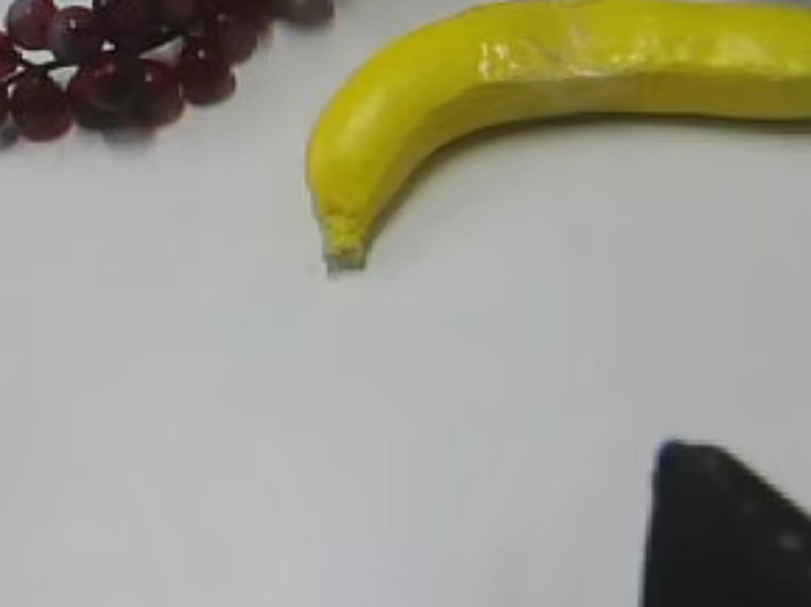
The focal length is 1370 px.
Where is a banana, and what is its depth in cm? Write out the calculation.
Pixel: (504, 62)
Edge pixels: (307, 171), (808, 11)
Span in pixels = √((808 - 307)² + (171 - 11)²) = 526 px
Physical span ≈ 15.2 cm
Depth = focal length · physical span / span in pixels = 1370 · 15.2 / 526 = 39.6 cm
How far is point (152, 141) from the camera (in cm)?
43.0
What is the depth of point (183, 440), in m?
0.36
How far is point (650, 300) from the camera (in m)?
0.38
